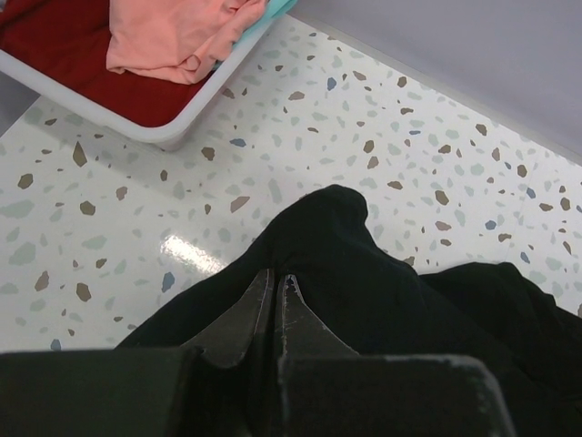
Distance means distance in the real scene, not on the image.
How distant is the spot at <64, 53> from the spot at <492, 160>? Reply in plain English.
The vector from the spot at <492, 160> to the spot at <64, 53> has a length of 53.9 cm.
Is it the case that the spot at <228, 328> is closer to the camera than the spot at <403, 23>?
yep
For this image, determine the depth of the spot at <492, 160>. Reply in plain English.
The depth at the spot at <492, 160> is 47.6 cm.
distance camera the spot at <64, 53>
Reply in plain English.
Seen from the camera, the spot at <64, 53> lies at a depth of 38.6 cm.
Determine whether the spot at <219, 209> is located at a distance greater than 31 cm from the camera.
yep
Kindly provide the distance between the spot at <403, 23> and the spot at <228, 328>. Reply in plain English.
The direct distance between the spot at <403, 23> and the spot at <228, 328> works out to 51.4 cm.
